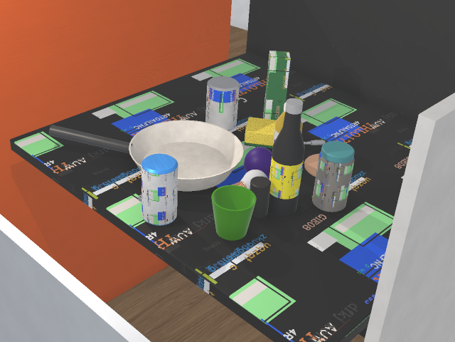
Q: i need the depth for the surface at x=175, y=185
Use metres.
A: ~1.20 metres
Q: Work out how far the box @ x=276, y=84 is from the camera's viewpoint. Use metres.
A: ~1.50 metres
Q: Which one is more in the foreground, the can @ x=222, y=102 or the bottle @ x=287, y=162?
A: the bottle
Q: Estimate, in the real 3D scene, the distance from the box @ x=276, y=84 to the can @ x=222, y=102. Use metres.
A: ~0.13 metres
